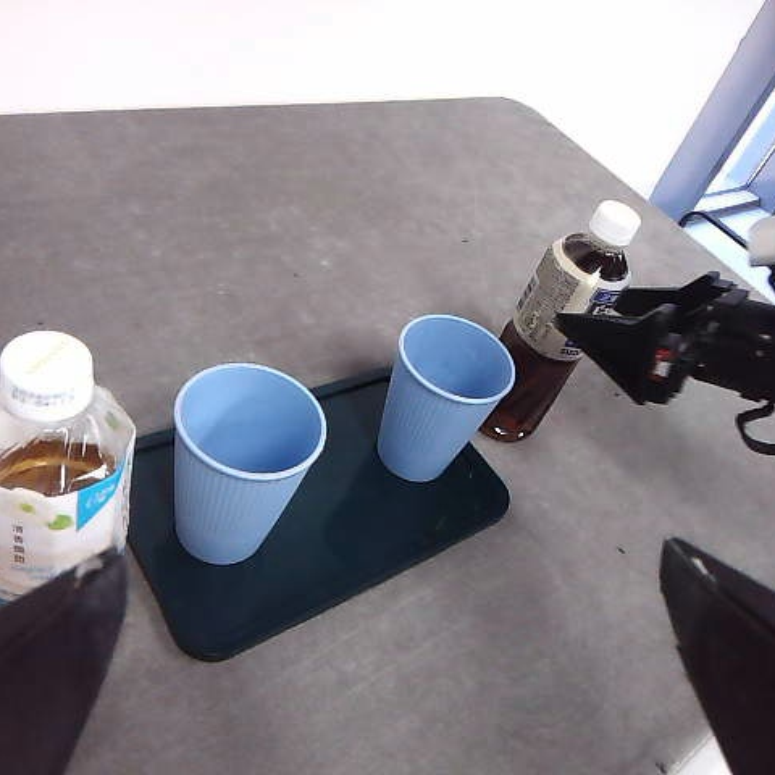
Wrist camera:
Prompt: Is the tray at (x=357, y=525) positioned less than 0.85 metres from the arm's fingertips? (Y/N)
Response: Y

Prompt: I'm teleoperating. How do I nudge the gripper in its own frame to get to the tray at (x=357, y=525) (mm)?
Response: left 29 millimetres; down 198 millimetres; forward 342 millimetres

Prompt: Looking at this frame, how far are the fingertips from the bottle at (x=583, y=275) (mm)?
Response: 410 millimetres

